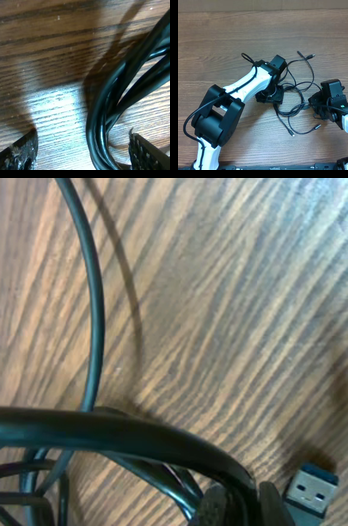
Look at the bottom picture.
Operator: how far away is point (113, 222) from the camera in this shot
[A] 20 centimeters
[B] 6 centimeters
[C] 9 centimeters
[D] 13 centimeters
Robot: D
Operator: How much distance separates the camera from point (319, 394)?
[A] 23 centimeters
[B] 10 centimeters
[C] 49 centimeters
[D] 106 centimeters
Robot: B
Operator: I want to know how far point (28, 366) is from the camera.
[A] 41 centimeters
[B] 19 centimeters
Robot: B
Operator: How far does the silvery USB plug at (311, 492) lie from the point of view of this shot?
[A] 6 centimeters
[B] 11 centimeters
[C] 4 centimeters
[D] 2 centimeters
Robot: B
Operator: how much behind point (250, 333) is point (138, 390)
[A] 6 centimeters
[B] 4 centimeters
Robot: B
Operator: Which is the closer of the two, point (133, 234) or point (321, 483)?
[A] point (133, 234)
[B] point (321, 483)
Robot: B
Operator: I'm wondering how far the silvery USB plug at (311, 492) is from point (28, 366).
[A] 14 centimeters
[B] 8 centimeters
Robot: A
